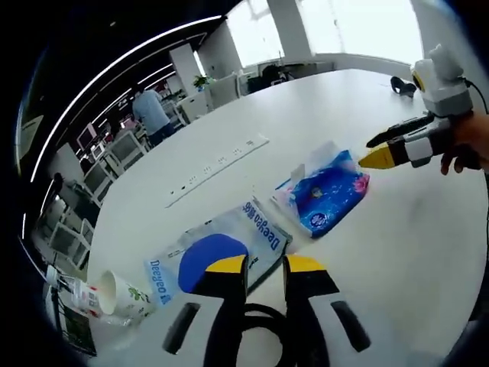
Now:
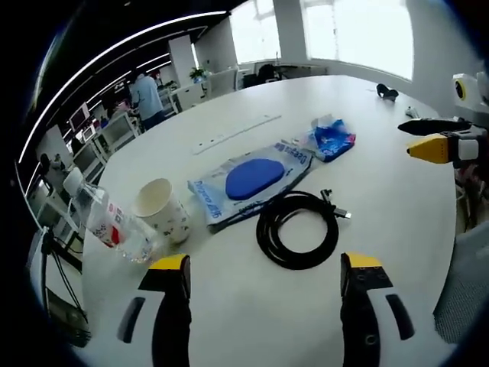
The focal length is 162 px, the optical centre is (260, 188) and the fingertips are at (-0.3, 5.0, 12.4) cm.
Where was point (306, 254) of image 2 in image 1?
out of view
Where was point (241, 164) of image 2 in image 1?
[198, 241]
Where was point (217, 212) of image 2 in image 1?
[170, 305]
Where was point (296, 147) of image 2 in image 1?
[269, 215]
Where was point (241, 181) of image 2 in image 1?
[195, 270]
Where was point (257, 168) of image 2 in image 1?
[215, 251]
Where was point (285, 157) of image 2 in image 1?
[253, 233]
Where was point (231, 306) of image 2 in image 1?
out of view
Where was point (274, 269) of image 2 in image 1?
out of view
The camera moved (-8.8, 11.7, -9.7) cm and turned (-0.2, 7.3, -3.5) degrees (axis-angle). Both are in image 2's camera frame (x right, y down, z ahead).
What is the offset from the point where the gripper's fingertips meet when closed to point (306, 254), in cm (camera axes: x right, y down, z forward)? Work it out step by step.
Match in image 1: out of view, so can't triangulate
Estimated depth ≈ 17.4 cm
Right of the camera ≈ 5.4 cm
Down from the camera ≈ 7.8 cm
From the fingertips = (right, down, depth) - fingertips = (5.4, 7.8, 17.4) - (-0.3, 5.0, 12.4) = (5.7, 2.8, 5.0) cm
Between the fingers? no
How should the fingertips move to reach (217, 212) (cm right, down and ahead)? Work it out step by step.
Match in image 1: (170, 305)
Lens distortion: too large to triangulate
Estimated depth ≈ 23.2 cm
Right of the camera ≈ -6.3 cm
Down from the camera ≈ 3.5 cm
From the fingertips = (right, down, depth) - fingertips = (-6.3, 3.5, 23.2) - (-0.3, 5.0, 12.4) = (-6.0, -1.5, 10.8) cm
Between the fingers? no
